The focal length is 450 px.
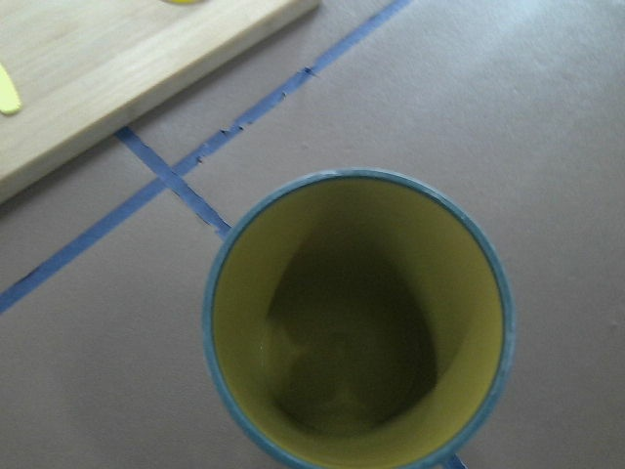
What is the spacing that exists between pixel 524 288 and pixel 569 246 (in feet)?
0.149

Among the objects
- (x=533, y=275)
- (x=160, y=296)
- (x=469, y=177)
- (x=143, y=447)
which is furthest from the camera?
(x=469, y=177)

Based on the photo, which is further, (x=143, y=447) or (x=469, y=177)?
(x=469, y=177)

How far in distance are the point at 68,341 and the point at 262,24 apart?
0.787 ft

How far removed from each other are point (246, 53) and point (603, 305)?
0.946 ft

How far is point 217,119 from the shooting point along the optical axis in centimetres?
30.3

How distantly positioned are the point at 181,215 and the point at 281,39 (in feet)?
0.515

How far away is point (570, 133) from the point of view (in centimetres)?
32.4

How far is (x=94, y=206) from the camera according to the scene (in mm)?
272

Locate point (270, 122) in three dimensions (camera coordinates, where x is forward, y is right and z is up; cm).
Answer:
(30.6, -2.8, 7.7)

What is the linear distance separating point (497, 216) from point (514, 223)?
11 mm

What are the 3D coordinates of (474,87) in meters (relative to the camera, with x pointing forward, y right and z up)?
(0.334, 0.118, 0.110)

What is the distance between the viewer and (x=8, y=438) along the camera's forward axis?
0.723 feet

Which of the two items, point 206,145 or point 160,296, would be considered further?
point 206,145

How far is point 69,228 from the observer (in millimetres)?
265

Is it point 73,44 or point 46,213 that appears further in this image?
point 73,44

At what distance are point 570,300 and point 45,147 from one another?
12.84 inches

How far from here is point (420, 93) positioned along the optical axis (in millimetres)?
327

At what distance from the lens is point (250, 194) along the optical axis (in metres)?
0.284

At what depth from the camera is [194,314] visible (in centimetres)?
25.2

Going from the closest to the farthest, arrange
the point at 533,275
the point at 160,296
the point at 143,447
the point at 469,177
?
the point at 143,447, the point at 160,296, the point at 533,275, the point at 469,177

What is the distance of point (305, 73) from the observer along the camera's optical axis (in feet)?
1.065

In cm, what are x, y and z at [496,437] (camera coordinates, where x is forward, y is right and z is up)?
(23.9, 9.7, -10.6)
